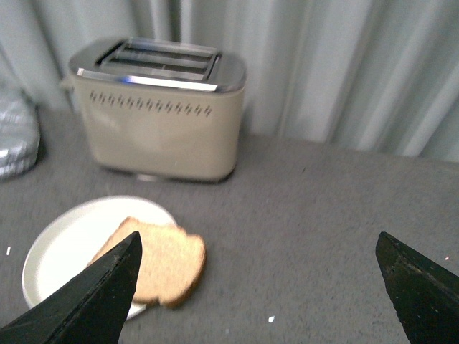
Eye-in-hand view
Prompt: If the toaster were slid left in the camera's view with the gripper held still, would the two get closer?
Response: no

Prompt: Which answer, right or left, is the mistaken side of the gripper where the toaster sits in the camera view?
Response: right

